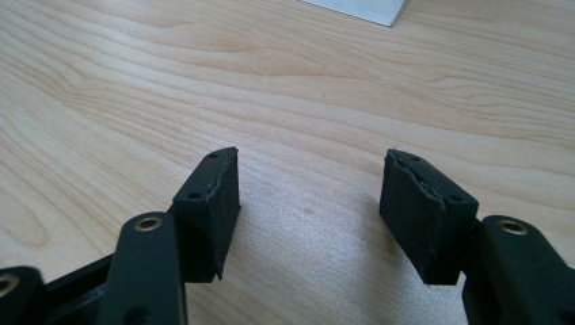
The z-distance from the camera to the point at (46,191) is 0.11 m.
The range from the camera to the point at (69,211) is 0.11 m.
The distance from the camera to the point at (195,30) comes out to 0.17 m.
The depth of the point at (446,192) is 0.07 m.
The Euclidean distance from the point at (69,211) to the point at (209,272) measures 0.07 m.
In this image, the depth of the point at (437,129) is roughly 0.13 m.
